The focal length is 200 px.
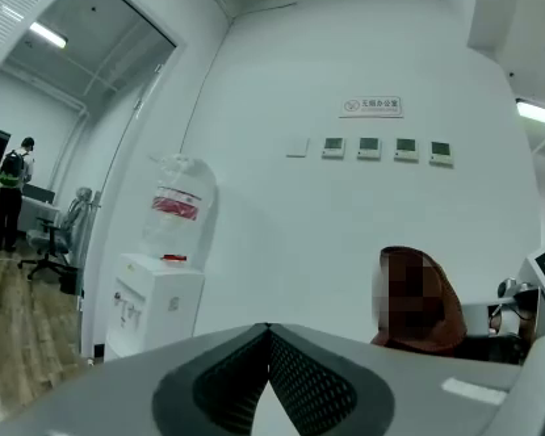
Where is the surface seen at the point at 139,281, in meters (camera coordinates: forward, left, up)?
(0.624, 0.487, -0.230)

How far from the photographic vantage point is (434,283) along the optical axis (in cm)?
15.5

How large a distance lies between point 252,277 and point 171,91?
1.385 m

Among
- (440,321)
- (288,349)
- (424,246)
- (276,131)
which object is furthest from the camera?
(276,131)

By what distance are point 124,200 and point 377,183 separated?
1.329 m

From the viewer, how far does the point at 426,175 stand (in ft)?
1.932

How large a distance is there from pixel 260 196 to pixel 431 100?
840 mm

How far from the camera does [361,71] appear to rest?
0.798 metres

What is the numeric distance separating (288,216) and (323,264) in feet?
0.759

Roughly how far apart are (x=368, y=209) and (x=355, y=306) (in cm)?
33.3

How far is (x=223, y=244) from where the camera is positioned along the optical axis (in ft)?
2.841

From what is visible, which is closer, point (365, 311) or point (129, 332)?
point (365, 311)

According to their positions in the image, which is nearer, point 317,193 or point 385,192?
point 385,192

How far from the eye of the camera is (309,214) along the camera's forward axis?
0.737 metres

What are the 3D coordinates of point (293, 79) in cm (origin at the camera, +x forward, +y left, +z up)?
(95.4, -11.4, 75.0)

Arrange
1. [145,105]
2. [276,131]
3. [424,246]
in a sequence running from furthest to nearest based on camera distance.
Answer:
[145,105], [276,131], [424,246]

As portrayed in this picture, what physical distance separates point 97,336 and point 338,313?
1.401 m

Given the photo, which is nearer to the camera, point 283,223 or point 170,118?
point 283,223

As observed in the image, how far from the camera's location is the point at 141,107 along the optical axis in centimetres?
108.7

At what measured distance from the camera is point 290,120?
886 millimetres

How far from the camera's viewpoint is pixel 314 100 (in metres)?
0.860

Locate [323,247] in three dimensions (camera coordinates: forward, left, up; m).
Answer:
(0.684, -0.181, -0.104)

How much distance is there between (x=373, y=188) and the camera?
2.161 feet
